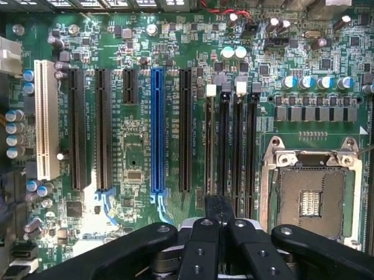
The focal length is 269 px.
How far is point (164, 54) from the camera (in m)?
0.197
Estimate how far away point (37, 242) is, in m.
0.207
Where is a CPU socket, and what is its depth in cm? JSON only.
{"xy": [311, 198], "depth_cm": 20.2}
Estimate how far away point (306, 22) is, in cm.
19.3
